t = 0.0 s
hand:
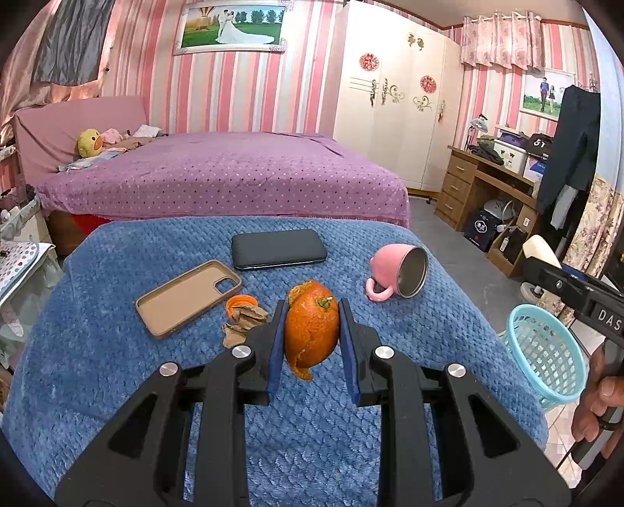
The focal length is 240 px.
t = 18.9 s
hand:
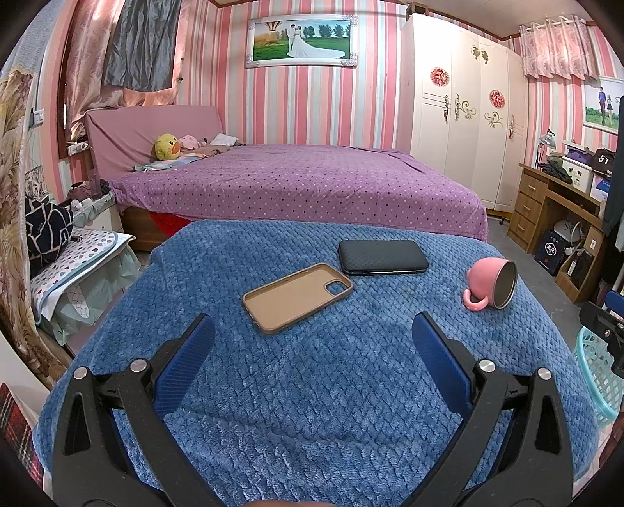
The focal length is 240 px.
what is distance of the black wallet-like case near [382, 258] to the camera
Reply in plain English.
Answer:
Around 39.4 cm.
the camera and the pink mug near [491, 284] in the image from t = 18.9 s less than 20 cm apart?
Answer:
no
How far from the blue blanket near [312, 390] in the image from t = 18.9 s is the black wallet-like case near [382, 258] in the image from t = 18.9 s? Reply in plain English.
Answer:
Close to 25.3 cm.
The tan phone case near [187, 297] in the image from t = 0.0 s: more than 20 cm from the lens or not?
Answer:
yes
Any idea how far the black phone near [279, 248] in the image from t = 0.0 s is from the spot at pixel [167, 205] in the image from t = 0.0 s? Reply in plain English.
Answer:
Just about 77.5 cm.
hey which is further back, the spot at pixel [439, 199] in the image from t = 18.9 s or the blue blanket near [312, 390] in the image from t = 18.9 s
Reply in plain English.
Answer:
It's the spot at pixel [439, 199] in the image from t = 18.9 s.
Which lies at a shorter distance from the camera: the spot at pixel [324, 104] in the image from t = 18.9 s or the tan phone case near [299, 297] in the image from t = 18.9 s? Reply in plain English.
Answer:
The nearer one is the tan phone case near [299, 297] in the image from t = 18.9 s.
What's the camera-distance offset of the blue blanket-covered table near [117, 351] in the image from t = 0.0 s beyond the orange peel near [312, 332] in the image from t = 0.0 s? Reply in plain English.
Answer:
By about 9.6 cm.
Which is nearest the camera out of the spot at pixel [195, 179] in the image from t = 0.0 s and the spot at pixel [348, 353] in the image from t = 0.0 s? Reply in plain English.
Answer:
Should be the spot at pixel [348, 353] in the image from t = 0.0 s.
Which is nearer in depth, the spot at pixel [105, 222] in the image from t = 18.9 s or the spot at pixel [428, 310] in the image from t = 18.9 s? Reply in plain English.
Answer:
The spot at pixel [428, 310] in the image from t = 18.9 s is the nearer one.
